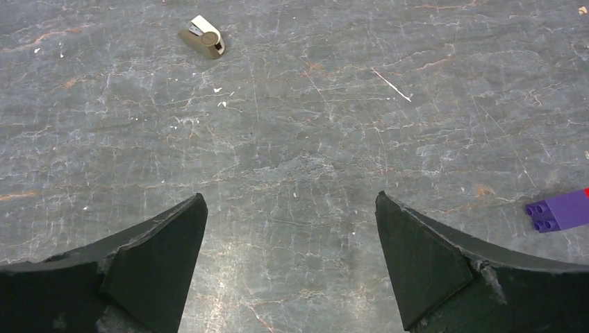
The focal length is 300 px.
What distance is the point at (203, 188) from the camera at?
About 37.0 centimeters from the camera.

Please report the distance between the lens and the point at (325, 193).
Approximately 35.2 centimeters.

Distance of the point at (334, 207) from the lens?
Close to 34.6 centimeters.

